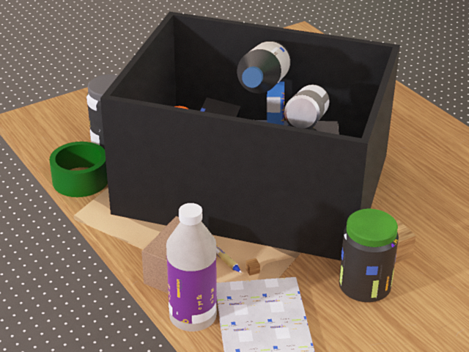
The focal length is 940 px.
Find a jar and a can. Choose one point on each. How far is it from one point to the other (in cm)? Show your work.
Jar: pixel (368, 255), depth ≈ 129.9 cm
Can: pixel (306, 107), depth ≈ 138.1 cm
Offset in the image plane ≈ 22.6 cm
Depth offset = 138.1 − 129.9 = 8.2 cm
Straight-line distance = √(offset in the image plane² + depth offset²) = √(22.6² + 8.2²) = 24.0 cm
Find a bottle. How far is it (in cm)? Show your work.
Location: (191, 272)
Opposite edges: (167, 267), (215, 267)
Size in the image = 215 − 167 = 48 px
Physical size ≈ 6.5 cm
Distance = focal length × physical size ÷ size in the image = 940 × 6.5 ÷ 48 = 127.3 cm
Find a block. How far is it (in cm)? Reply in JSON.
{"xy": [253, 266], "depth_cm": 139.3}
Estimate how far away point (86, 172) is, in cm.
153.0
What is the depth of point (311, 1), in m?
3.992
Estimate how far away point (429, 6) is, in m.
3.957
